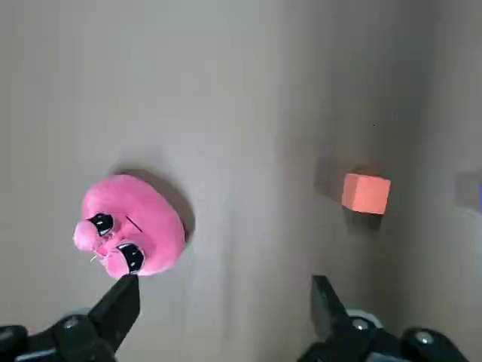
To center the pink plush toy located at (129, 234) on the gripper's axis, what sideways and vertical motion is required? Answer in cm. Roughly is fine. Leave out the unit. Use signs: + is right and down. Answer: -17, 6
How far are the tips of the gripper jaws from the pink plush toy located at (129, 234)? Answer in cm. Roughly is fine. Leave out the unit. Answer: 34
